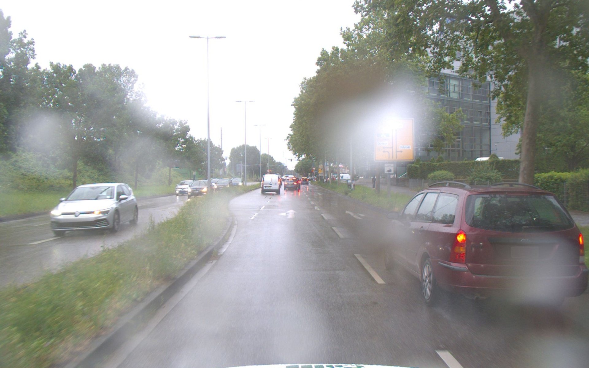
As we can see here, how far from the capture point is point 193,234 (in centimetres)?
983

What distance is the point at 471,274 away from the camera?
5047 mm

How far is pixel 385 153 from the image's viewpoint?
32.0m

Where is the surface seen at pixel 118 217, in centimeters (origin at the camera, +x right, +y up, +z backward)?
(-546, -105, -1497)

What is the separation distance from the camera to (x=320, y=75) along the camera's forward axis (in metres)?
36.5

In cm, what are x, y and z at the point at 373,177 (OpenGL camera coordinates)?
(481, 24, -3221)

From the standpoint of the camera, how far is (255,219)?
18785 mm

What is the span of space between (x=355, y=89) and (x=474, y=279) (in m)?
31.4

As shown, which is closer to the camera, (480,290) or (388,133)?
(480,290)

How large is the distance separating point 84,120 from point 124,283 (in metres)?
40.9

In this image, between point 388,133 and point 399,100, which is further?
point 399,100

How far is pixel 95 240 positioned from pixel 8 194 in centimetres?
2338

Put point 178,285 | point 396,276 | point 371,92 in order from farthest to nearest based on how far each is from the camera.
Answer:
point 371,92
point 396,276
point 178,285

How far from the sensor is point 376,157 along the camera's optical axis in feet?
105

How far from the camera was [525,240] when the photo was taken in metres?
4.95

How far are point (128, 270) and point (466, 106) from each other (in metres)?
28.2

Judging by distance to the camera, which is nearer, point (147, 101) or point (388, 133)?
point (388, 133)

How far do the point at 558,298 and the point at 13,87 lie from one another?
25415 mm

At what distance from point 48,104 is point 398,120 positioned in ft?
81.4

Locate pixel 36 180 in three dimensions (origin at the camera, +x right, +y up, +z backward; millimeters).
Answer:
(-22101, 60, -41704)

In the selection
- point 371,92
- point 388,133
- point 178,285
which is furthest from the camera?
point 371,92

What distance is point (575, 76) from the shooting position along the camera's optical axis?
19.3 m

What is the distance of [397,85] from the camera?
35541mm
